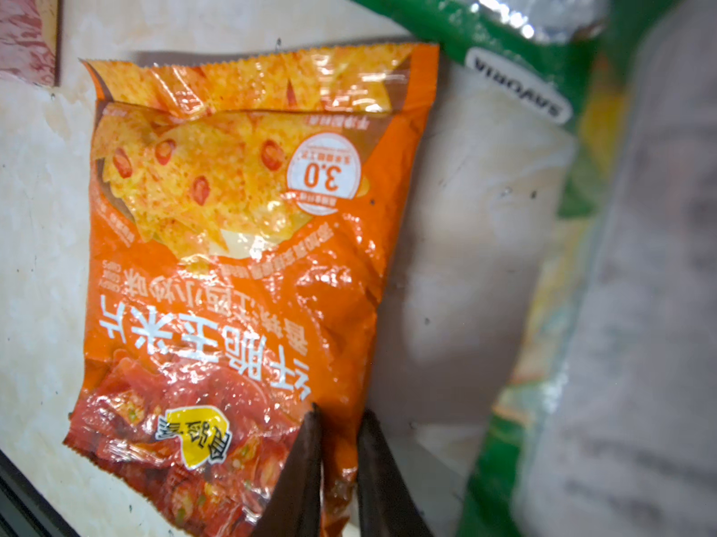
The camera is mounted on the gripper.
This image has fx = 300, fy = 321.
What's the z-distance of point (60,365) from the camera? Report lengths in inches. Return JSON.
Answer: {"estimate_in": 6.4}
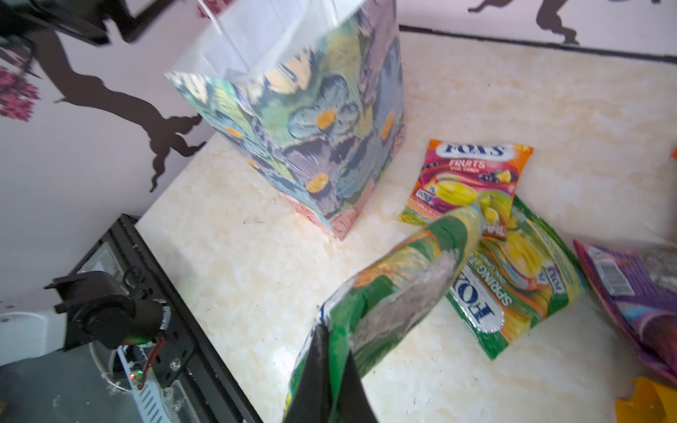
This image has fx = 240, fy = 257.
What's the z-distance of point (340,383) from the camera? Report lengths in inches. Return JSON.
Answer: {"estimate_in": 2.5}
